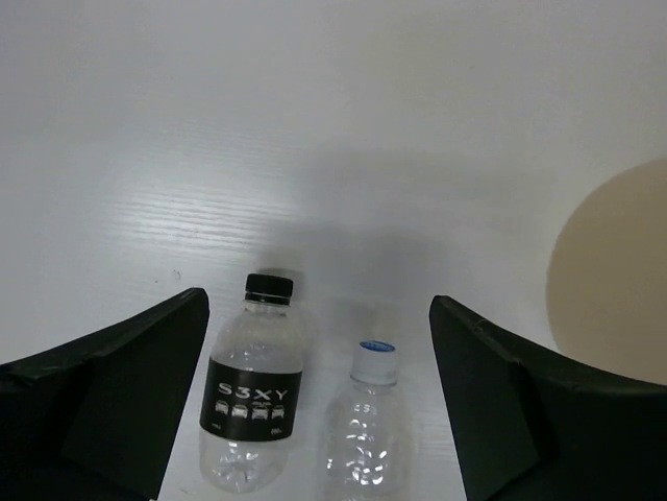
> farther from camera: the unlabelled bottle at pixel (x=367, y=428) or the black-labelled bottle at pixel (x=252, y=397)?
The unlabelled bottle
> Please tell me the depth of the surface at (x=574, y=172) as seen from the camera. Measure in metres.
About 0.312 m
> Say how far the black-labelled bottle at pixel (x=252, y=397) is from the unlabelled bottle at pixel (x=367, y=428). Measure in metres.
About 0.115 m
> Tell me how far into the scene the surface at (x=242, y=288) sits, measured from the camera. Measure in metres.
About 0.304 m
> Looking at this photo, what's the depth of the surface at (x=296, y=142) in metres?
About 0.298 m
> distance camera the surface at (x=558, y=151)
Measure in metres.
About 0.310 m
